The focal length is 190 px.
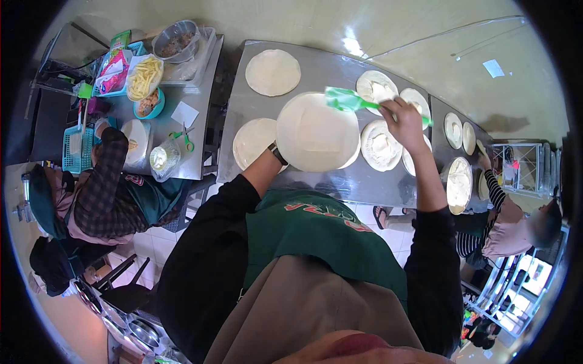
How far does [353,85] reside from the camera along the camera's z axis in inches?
25.57

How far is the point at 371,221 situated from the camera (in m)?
1.42

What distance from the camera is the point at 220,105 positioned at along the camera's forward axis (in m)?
0.80

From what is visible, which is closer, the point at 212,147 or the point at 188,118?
the point at 188,118

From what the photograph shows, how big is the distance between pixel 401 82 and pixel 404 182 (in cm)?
47.0

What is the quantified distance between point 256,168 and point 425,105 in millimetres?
815

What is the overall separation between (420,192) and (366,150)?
0.37 m

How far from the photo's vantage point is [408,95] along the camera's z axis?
2.120ft

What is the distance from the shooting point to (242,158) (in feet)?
2.02

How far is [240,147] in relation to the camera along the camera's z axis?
24.06 inches

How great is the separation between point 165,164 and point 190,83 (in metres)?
0.31

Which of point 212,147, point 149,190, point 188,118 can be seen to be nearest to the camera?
point 188,118

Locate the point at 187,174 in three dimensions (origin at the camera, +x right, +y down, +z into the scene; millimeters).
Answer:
(-357, -17, 575)

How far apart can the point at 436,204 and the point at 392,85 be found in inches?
23.18

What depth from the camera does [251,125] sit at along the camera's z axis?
60.5 centimetres

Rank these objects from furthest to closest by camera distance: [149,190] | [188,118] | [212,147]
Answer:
[212,147] → [149,190] → [188,118]

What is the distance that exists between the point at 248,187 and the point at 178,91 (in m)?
0.49

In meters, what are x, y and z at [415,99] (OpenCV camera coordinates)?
(0.559, -0.363, 0.644)

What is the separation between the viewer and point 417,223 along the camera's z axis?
1.138ft

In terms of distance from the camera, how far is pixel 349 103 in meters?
0.38

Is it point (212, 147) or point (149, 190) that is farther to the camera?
point (212, 147)

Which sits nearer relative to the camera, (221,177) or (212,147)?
(221,177)

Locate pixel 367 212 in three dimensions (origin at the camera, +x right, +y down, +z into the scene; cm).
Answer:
(60.7, 25.7, 137.3)
